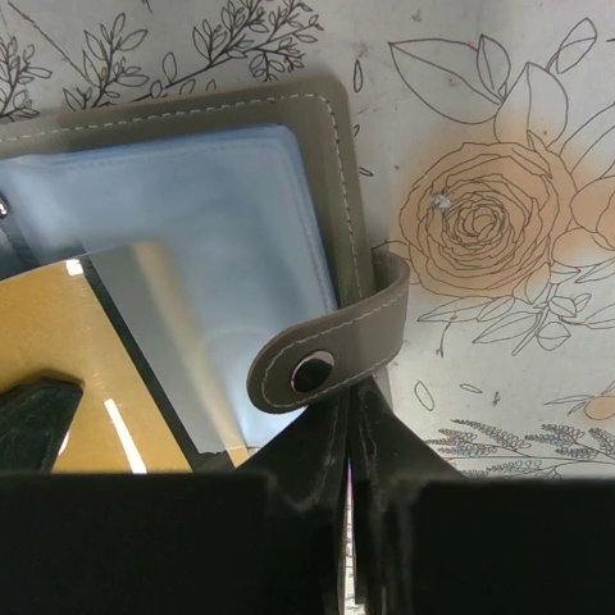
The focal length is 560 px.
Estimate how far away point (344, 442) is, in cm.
9.6
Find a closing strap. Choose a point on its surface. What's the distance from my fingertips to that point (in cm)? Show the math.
Where the fingertips would meet: at (350, 382), depth ≈ 14.9 cm
Closing strap: at (327, 351), depth ≈ 11.1 cm
Ahead = object depth - fingertip depth = 11.1 - 14.9 = -3.8 cm
Right of the fingertips ≈ -0.4 cm
Down from the fingertips ≈ -1.1 cm
Distance = sqrt(ahead^2 + right^2 + down^2) = sqrt((-3.8)^2 + (-0.4)^2 + (-1.1)^2) = 4.0 cm
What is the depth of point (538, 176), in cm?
12.3
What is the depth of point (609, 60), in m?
0.108
